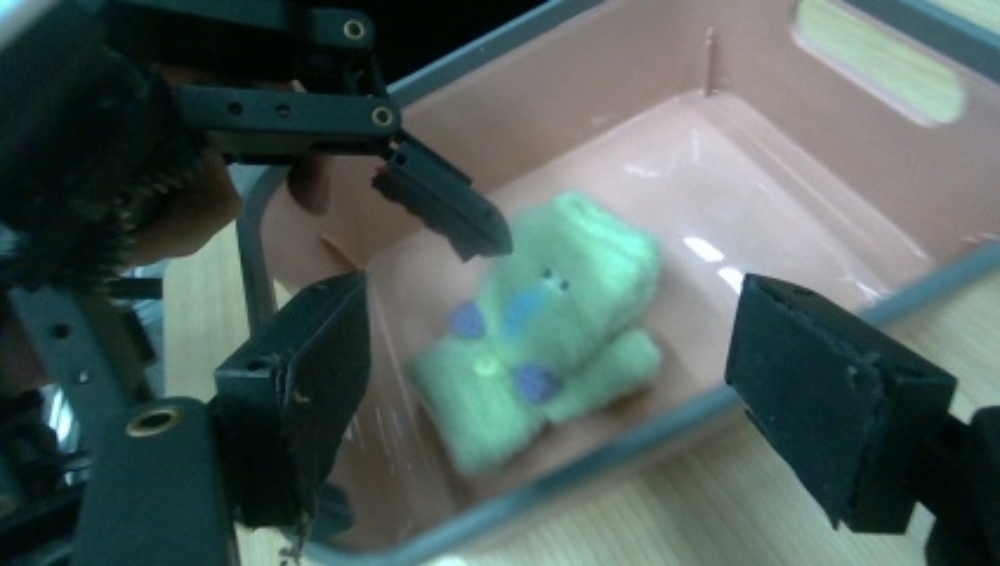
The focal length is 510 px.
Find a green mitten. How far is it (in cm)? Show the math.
Position in the image: (543, 354)
Edges: (419, 390), (660, 255)
Apparent span = √((660 - 419)² + (390 - 255)²) = 276 px
True span ≈ 10.9 cm
Depth = focal length · true span / apparent span = 510 · 10.9 / 276 = 20.1 cm
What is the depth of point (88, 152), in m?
0.104
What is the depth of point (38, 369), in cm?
9.0
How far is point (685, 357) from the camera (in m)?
0.224
